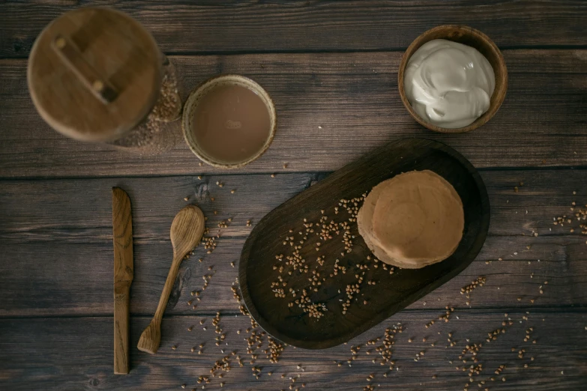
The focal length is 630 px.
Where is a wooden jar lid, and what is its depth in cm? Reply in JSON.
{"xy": [94, 73], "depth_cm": 52.5}
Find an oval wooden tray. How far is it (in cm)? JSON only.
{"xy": [335, 287], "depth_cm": 68.3}
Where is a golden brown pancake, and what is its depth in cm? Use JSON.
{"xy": [412, 219], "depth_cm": 63.1}
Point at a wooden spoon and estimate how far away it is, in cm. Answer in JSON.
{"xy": [181, 247], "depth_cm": 68.4}
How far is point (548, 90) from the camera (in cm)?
69.6
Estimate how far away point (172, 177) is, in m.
0.69
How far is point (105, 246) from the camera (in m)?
0.70
